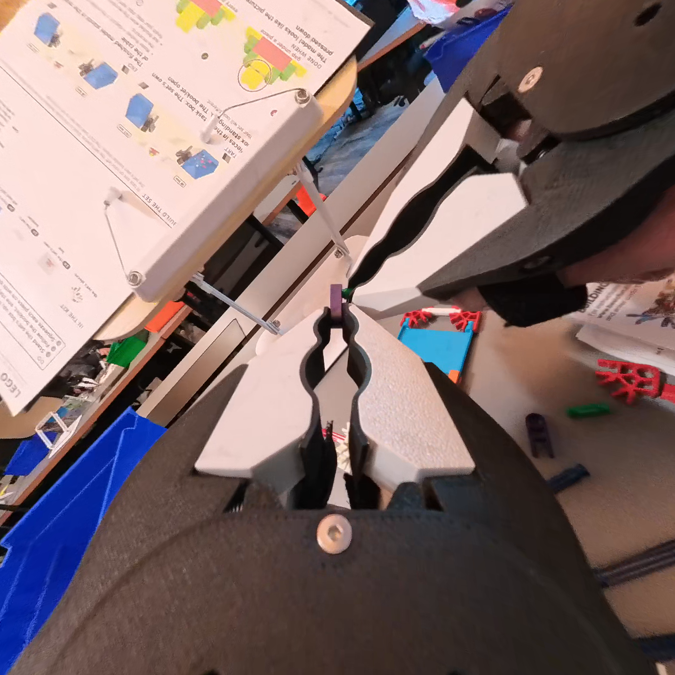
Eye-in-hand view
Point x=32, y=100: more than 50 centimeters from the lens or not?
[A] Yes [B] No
[B]
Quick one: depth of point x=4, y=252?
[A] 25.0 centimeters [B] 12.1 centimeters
[A]
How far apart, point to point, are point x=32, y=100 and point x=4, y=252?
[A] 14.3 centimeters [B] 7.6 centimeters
[A]
